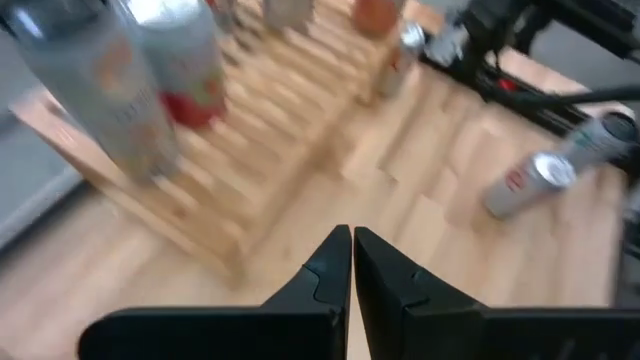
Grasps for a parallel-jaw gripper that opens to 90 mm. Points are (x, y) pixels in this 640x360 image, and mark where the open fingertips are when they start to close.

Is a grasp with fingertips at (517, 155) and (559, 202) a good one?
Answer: Yes

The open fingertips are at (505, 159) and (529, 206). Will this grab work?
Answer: No

